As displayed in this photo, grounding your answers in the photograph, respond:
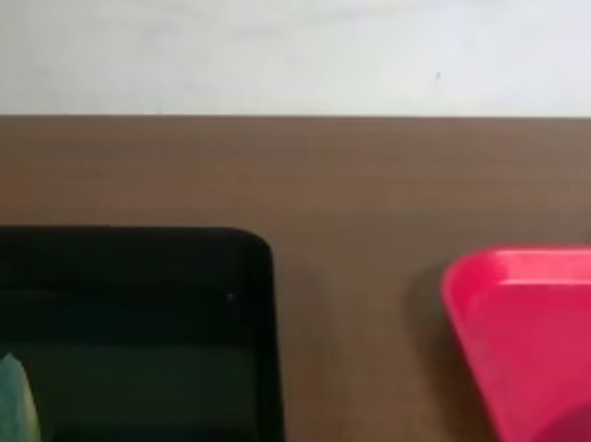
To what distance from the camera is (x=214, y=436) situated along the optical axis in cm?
32.1

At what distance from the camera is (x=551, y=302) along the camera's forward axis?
41.8 cm

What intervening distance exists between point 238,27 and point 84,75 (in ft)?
0.415

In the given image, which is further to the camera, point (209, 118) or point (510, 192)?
point (209, 118)

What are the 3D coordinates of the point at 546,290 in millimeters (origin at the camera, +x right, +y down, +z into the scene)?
(130, 36, 428)

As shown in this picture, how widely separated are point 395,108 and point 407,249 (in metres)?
0.201

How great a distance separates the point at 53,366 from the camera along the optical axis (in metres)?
0.349

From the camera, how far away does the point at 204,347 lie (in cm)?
36.8

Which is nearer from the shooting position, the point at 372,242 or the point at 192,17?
the point at 372,242

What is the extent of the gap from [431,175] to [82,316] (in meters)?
0.266

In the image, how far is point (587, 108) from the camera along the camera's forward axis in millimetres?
638

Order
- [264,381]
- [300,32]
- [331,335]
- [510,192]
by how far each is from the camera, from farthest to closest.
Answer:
[300,32]
[510,192]
[331,335]
[264,381]

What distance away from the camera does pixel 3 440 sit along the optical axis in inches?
10.73

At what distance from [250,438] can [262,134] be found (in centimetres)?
30.9

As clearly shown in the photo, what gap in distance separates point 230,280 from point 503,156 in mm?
261

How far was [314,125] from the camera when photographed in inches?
23.88

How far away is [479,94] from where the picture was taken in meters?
0.626

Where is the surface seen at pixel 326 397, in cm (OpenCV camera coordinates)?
(1.3, 7.9, 35.0)

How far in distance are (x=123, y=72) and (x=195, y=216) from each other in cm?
18.0

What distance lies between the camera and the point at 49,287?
0.393 metres

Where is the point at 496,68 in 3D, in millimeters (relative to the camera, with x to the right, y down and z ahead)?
(150, -117, 617)

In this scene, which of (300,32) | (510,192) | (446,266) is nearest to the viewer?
(446,266)

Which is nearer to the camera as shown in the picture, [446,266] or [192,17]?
[446,266]
